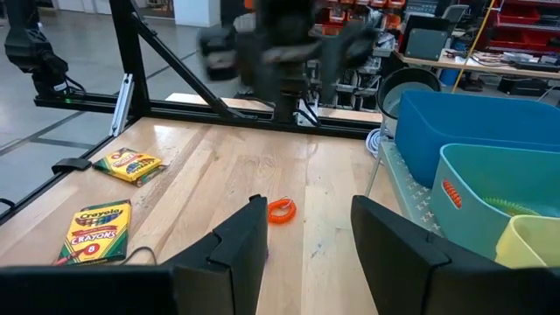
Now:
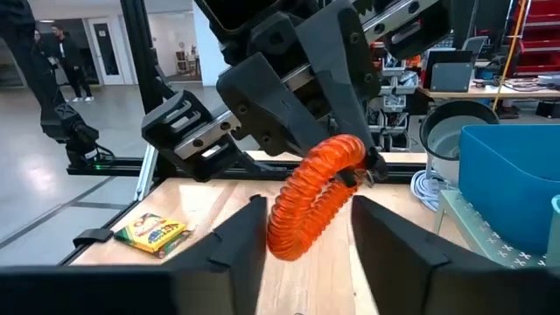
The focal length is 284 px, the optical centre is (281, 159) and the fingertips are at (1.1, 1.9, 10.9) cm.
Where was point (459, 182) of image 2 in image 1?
[395, 136]
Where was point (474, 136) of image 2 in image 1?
[410, 99]
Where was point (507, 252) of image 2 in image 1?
[418, 196]
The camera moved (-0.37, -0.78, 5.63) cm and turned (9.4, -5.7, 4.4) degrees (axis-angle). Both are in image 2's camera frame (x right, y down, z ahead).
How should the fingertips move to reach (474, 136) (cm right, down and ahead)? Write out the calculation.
In image 1: (410, 99)
Lens distortion: small
Corrected for the turn = (410, 99) rotated by (-9.4, 5.7, -4.4) degrees = (439, 134)
Shift in x = 439 - 474 = -35 px
Pixels from centre = 439 - 281 = 158 px
Depth = (focal length × move right - pixels from centre × move ahead) / shift = (284 × (-0.37) - 158 × 5.63) / (-35) = (-105.08 - 889.54) / (-35) = -994.62 / (-35) = 28.4 cm
Right of the camera ≈ 19.6 cm
Down from the camera ≈ -2.3 cm
Offset = (right, down, depth) - fingertips = (19.6, -2.3, 28.4) - (1.1, 1.9, 10.9) = (18.5, -4.2, 17.5) cm
Between the fingers? no
